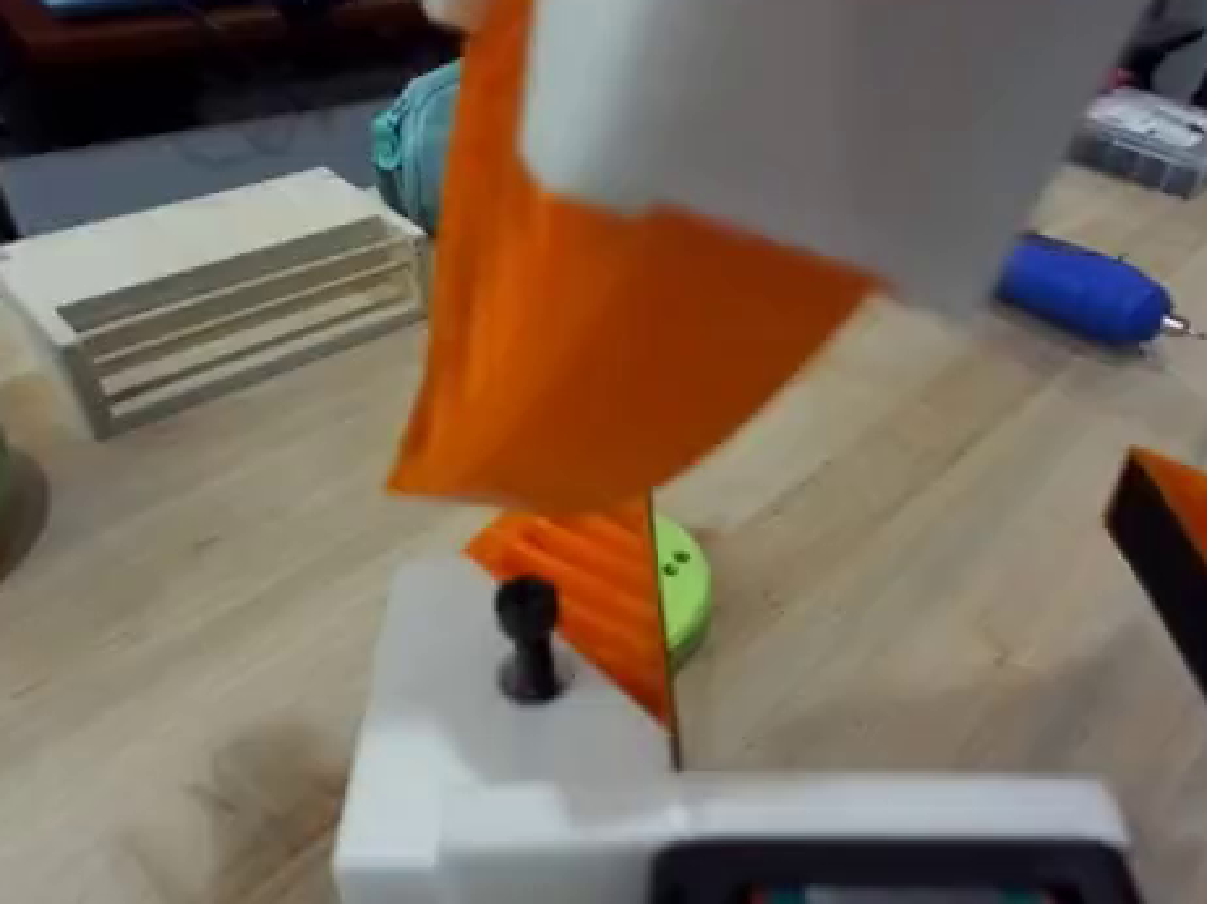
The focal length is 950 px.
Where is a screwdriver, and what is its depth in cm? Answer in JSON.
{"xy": [1085, 283], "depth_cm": 54.9}
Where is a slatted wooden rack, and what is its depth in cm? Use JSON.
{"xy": [210, 293], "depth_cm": 47.4}
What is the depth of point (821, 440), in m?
0.476
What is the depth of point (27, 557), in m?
0.380
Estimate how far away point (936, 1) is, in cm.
6.4
